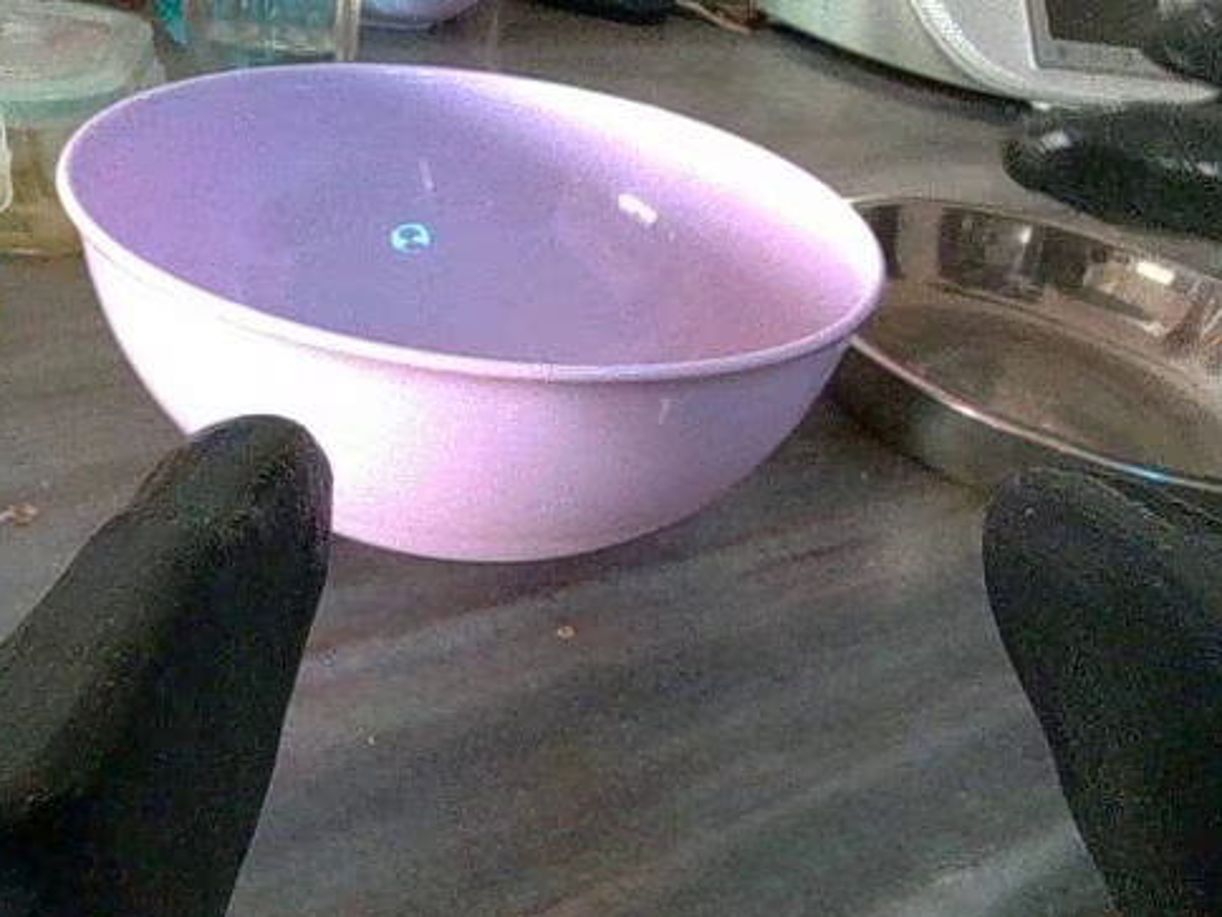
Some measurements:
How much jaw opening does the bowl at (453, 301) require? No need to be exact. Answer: 117 millimeters.
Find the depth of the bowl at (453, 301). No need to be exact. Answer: 243 millimeters.
